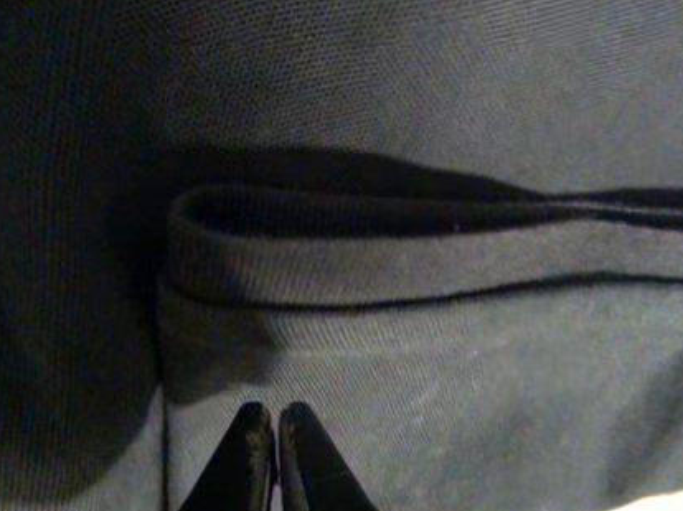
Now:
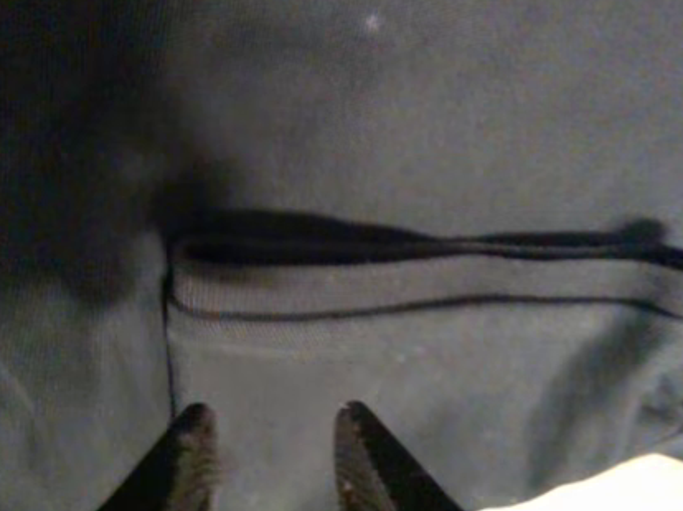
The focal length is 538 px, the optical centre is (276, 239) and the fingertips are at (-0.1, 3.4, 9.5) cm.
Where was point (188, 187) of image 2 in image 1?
[191, 114]
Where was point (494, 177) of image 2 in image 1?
[626, 111]
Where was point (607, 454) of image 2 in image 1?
out of view
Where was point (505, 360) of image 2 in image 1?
[605, 354]
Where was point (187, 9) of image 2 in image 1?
out of view
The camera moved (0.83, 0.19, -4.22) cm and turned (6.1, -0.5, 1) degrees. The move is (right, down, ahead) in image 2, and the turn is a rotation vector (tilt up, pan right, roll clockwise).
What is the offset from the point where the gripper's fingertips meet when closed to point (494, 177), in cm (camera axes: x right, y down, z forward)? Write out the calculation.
Match in image 1: (626, 111)
Lens distortion: small
Without the rotation = (626, 111) rotated by (-6.1, 0.5, -1) degrees = (624, 164)
Parallax in x = 624 - 494 = 130 px
Pixels from centre = 624 - 276 = 348 px
Depth = (focal length × move right - pixels from centre × move ahead) / parallax = (538 × 0.83 - 348 × (-4.22)) / 130 = (446.54 - (-1468.56)) / 130 = 1915.1 / 130 = 14.7 cm
Right of the camera = (x - centre x) × depth / focal length = (494 - 276) × 14.7 / 538 = 6.0 cm
Down from the camera = (y - centre y) × depth / focal length = (177 - 239) × 14.7 / 538 = -1.7 cm
From the fingertips = (right, down, depth) - fingertips = (6.0, -1.7, 14.7) - (-0.1, 3.4, 9.5) = (6.1, -5.1, 5.2) cm
Between the fingers? no
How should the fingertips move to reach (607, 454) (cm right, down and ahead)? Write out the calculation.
Match in image 1: out of view, so can't triangulate
Estimated depth ≈ 17.2 cm
Right of the camera ≈ 10.7 cm
Down from the camera ≈ 7.0 cm
From the fingertips = (right, down, depth) - fingertips = (10.7, 7.0, 17.2) - (-0.1, 3.4, 9.5) = (10.8, 3.6, 7.7) cm
Between the fingers? no
